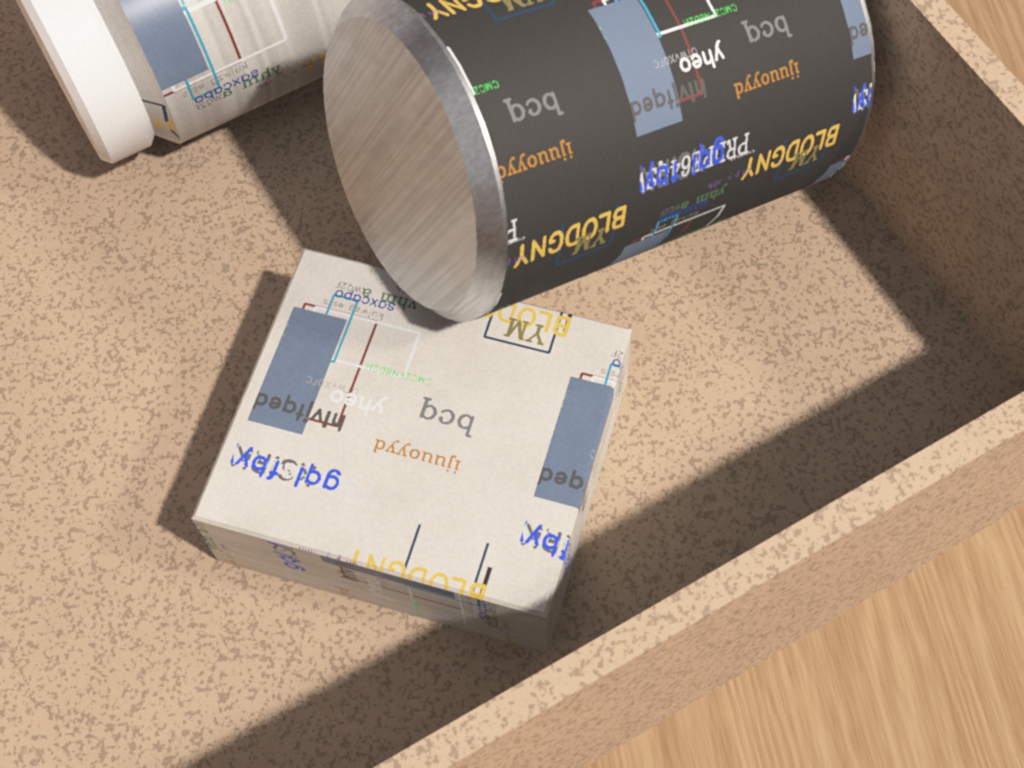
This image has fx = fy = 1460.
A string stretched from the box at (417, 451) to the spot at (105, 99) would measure 0.118 m.
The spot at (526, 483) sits 0.324 m from the camera.
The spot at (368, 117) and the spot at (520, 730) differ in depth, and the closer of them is the spot at (520, 730).
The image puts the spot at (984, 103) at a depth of 0.320 m.
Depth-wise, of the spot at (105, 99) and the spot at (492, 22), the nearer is the spot at (492, 22).
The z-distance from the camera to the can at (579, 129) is 0.296 m.
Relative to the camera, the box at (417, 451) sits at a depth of 0.328 m.
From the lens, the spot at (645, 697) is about 0.299 m away.
